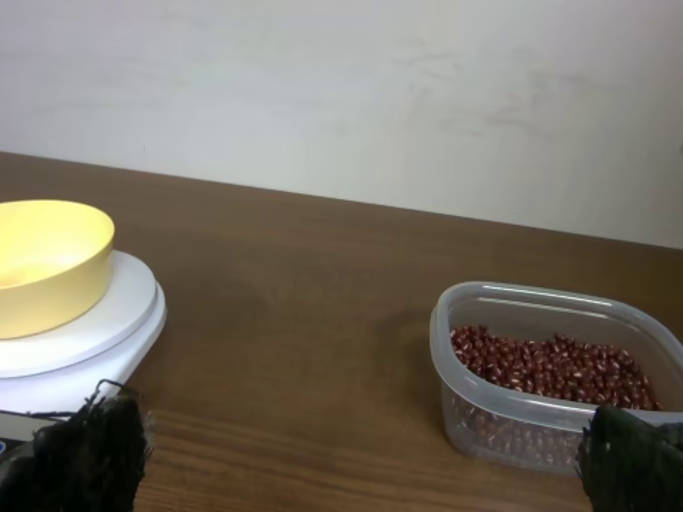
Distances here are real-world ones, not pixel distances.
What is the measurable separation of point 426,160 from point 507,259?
16.3 cm

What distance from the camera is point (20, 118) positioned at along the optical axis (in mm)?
645

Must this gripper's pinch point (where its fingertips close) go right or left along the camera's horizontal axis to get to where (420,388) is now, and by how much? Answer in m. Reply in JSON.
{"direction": "right", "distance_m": 0.053}

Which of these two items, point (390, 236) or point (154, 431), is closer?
point (154, 431)

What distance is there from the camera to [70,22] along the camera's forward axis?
57.1 cm

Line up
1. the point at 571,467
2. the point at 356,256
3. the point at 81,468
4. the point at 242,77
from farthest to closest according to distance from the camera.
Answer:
the point at 242,77 > the point at 356,256 > the point at 571,467 > the point at 81,468

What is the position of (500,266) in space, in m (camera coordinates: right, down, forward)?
(0.178, 0.012, 0.507)

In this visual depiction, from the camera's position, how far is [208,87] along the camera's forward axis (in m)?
0.584

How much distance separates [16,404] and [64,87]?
48.6 centimetres

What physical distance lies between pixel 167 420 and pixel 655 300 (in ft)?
1.577

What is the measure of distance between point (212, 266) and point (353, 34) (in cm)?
30.5

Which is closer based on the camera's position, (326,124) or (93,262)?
(93,262)

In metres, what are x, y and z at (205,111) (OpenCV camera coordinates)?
(-0.172, -0.184, 0.599)

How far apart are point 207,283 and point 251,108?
26.3 cm

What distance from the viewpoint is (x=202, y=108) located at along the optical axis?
59.8 cm

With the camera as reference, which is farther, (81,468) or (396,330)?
(396,330)

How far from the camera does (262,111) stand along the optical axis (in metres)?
0.587

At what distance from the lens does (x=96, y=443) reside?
3.20 inches

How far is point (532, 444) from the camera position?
261 mm

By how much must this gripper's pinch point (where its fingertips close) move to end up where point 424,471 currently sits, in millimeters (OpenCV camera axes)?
(45, 96, 183)

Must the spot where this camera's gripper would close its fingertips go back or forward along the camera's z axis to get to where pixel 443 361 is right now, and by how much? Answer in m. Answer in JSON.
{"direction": "forward", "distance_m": 0.169}

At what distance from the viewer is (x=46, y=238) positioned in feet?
1.189

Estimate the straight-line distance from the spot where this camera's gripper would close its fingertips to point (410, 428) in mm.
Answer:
228

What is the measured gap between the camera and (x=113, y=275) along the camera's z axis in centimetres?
36.0

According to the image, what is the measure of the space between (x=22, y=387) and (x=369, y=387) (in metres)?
0.216

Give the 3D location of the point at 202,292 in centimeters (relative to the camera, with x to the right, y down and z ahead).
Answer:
(-12.3, 3.2, 42.0)

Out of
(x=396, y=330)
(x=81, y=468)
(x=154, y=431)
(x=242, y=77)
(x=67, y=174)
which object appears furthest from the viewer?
(x=67, y=174)
